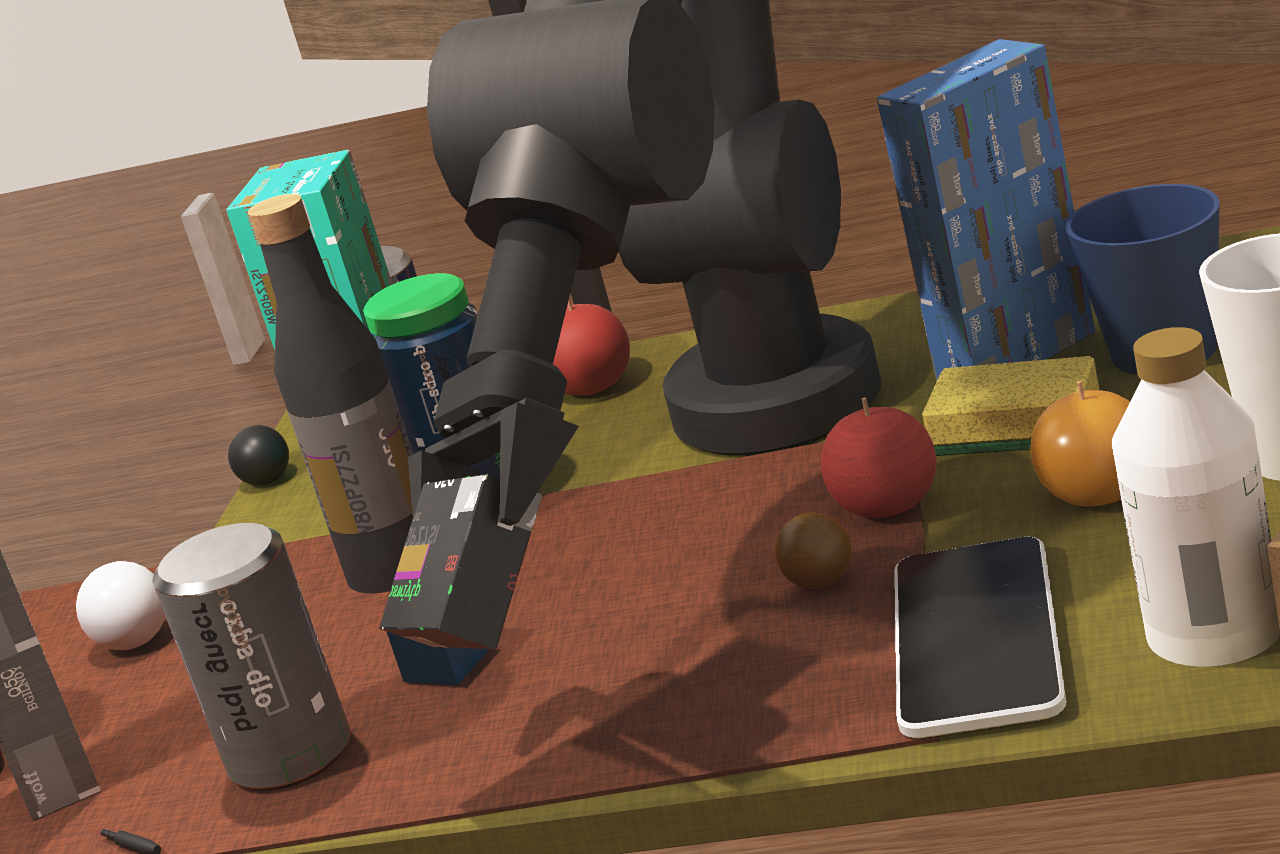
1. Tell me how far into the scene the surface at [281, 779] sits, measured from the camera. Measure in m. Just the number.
1.11
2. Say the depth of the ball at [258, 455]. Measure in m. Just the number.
1.45
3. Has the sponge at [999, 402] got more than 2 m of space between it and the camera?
no
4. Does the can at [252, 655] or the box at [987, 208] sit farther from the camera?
box
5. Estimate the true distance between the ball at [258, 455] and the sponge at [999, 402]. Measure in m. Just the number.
0.49
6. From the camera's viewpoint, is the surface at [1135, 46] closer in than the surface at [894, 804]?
no
